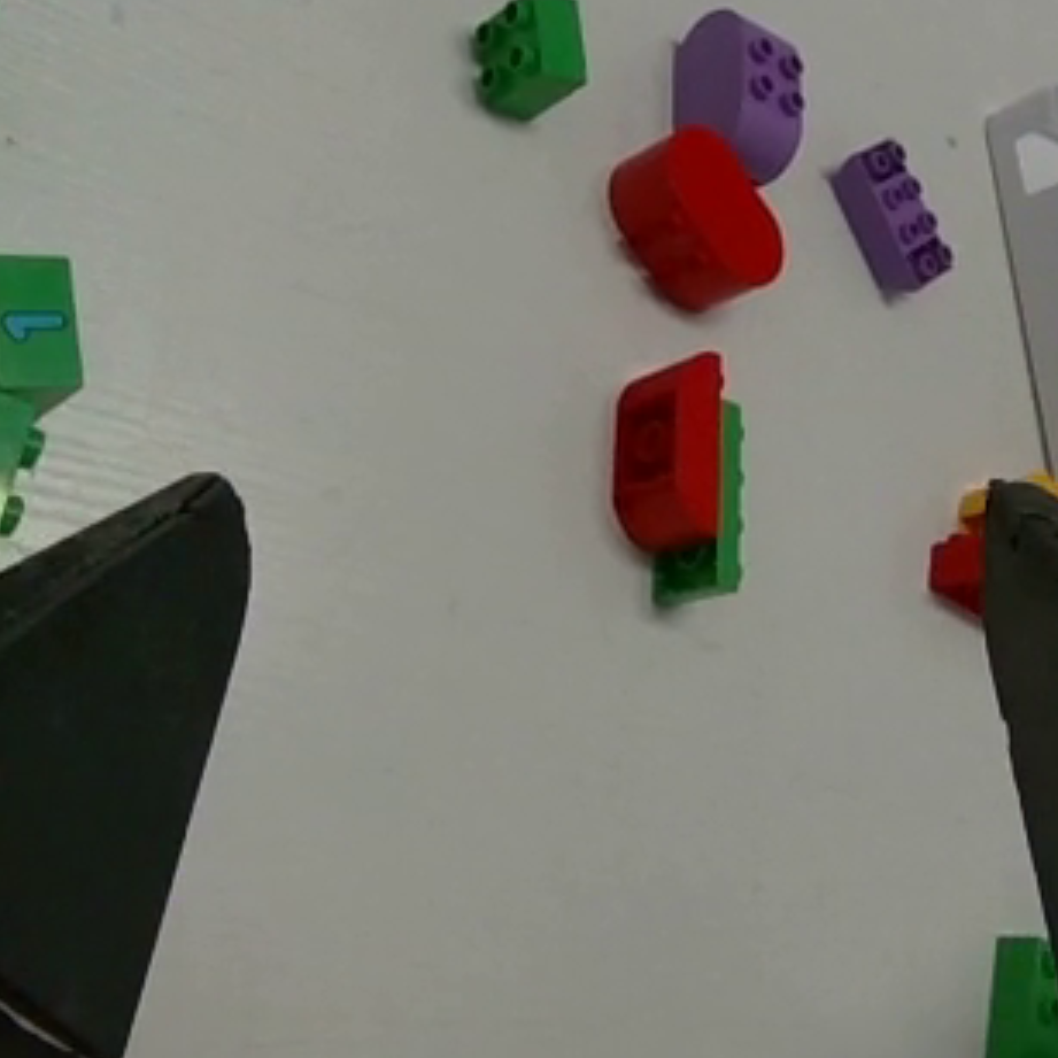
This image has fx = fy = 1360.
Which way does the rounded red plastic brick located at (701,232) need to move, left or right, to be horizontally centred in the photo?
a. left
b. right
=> a
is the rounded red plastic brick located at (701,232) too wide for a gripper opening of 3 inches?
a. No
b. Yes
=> a
